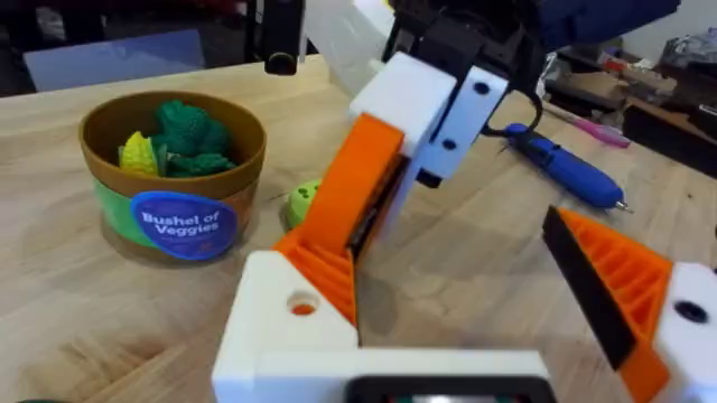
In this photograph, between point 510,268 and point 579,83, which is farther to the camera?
point 579,83

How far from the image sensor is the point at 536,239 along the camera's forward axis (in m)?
0.49

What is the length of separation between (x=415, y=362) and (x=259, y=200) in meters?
0.36

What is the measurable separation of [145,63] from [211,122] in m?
1.37

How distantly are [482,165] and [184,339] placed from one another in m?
0.47

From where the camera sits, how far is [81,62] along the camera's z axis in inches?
51.81

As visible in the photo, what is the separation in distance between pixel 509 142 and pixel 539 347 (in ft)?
1.39

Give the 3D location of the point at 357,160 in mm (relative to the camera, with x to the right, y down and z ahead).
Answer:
(1, -15, 140)

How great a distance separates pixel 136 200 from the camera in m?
0.28

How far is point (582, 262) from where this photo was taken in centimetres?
13.8

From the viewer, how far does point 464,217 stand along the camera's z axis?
49.1 cm

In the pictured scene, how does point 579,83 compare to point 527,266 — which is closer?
point 527,266

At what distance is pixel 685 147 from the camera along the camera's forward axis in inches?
59.81

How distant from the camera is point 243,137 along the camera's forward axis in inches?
14.49

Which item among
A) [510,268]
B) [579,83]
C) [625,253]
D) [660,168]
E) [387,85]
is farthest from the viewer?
[579,83]

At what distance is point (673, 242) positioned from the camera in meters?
0.56

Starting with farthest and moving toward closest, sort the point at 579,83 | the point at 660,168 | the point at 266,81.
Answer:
the point at 579,83, the point at 660,168, the point at 266,81

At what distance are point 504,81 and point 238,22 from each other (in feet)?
12.87

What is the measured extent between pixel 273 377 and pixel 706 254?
0.68 m

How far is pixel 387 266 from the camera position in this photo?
0.40 m

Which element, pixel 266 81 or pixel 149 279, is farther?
pixel 266 81

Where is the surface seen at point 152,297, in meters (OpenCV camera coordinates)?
(-0.153, 0.069, 0.309)

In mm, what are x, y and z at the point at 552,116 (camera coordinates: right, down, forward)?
(413, -186, 855)
